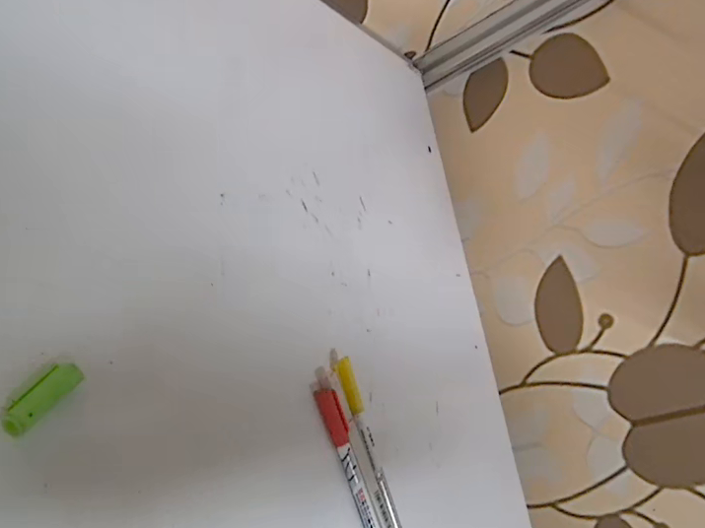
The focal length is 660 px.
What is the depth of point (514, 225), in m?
0.811
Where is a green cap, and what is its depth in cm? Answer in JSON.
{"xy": [57, 381], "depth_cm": 29.8}
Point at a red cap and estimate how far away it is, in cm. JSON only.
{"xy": [326, 398], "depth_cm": 46.7}
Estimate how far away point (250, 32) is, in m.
0.520
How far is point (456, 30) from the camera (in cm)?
79.8
